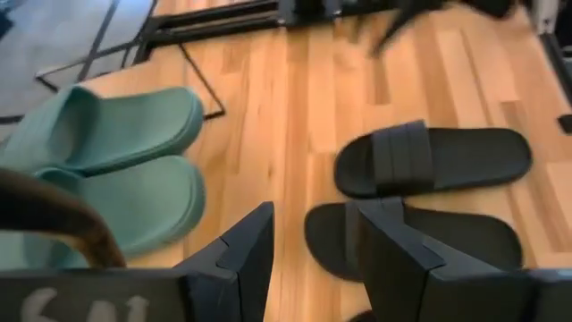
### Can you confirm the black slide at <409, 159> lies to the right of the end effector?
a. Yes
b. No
a.

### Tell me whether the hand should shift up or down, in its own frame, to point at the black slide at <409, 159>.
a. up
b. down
b.

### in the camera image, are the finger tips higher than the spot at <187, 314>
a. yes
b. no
a.

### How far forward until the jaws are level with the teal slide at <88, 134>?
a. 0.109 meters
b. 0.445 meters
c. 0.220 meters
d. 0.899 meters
c.

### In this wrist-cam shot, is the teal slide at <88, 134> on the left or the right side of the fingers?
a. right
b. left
b.

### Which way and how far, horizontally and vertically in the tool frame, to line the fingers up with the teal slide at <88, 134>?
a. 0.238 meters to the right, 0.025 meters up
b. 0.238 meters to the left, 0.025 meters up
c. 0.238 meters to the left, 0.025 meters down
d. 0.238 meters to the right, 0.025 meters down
c.

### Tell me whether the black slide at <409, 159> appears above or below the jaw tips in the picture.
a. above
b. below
a.

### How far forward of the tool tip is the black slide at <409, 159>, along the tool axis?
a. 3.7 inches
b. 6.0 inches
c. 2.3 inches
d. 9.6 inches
d.

